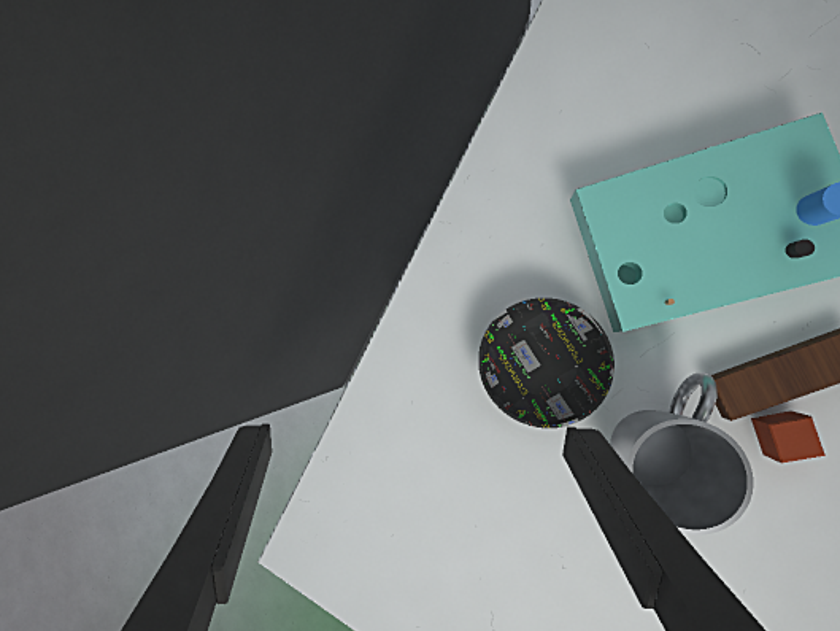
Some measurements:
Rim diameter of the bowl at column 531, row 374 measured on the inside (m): 0.10 meters
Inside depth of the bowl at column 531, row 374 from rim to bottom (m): 0.03 meters
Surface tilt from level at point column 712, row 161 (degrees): 0 degrees
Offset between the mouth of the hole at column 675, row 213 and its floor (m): 0.01 meters
